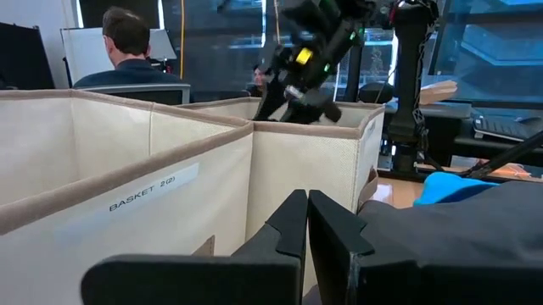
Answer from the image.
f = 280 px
Find the distance between pixel (111, 166) and pixel (330, 46). [m] Just the number.
0.342
Which is nearer to the camera, would you say: pixel (32, 282) or pixel (26, 130)?
pixel (32, 282)
Roughly how much farther back than pixel (58, 253) is pixel (371, 151) in m? Just the number.
0.247
